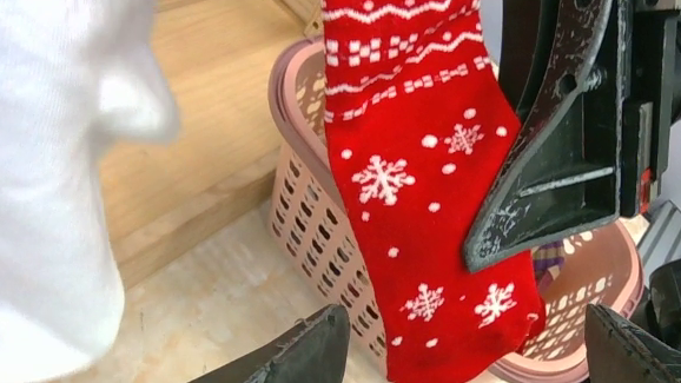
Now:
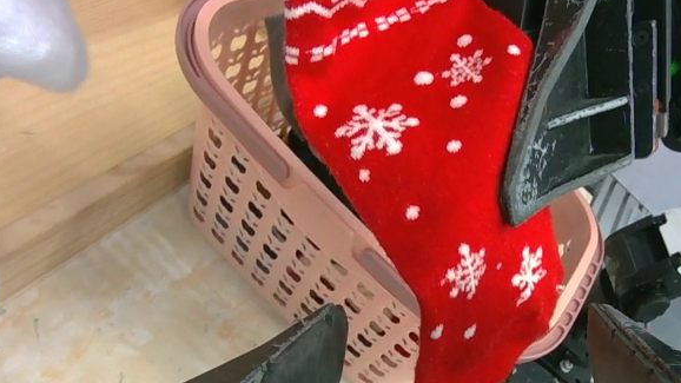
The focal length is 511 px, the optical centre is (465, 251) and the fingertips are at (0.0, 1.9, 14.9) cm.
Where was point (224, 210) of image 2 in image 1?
[298, 229]
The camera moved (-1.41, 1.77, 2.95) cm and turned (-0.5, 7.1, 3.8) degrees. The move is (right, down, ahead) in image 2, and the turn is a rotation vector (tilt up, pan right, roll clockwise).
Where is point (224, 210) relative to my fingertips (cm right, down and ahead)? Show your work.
Same point in image 1: (298, 229)
Lens distortion: small
With the camera's turn undone = (298, 229) rotated by (0.5, -7.1, -3.8) degrees = (223, 237)
Parallax in y = 237 − 210 = 27 px
Pixels from centre = 237 − 251 = -14 px
Depth = (focal length × move down − pixels from centre × move ahead) ÷ parallax = (511 × 1.77 − (-14) × 2.95) ÷ 27 = (904.47 − (-41.3)) ÷ 27 = 945.77 ÷ 27 = 35.0 cm
Right of the camera = (x − centre x) × depth ÷ focal length = (224 − 465) × 35.0 ÷ 511 = -16.5 cm
Down from the camera = (y − centre y) × depth ÷ focal length = (210 − 251) × 35.0 ÷ 511 = -2.8 cm
From the fingertips = (right, down, depth) − fingertips = (-16.5, -2.8, 35.0) − (0.0, 1.9, 14.9) = (-16.5, -4.7, 20.1) cm
If I closed now, would that point be between the fingertips? no
